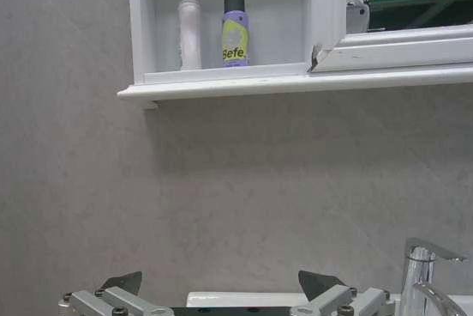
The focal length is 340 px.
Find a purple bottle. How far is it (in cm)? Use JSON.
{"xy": [235, 36], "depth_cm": 54.1}
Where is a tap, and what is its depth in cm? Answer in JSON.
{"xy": [418, 289], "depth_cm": 53.1}
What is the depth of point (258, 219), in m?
0.650
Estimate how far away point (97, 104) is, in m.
0.664
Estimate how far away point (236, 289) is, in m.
0.676
